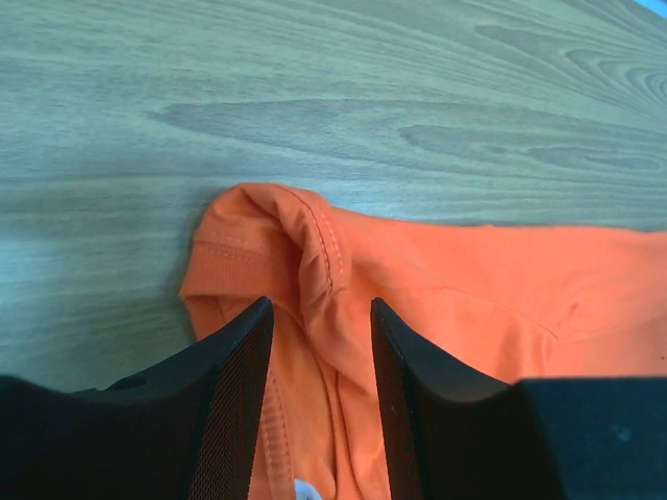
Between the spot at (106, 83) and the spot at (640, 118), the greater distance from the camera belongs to the spot at (640, 118).
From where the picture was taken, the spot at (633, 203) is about 14.2 inches away.
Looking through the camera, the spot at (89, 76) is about 5.6 inches away.
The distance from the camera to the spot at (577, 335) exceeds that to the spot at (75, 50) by 6.5 inches.
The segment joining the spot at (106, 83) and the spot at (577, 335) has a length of 13.1 inches.
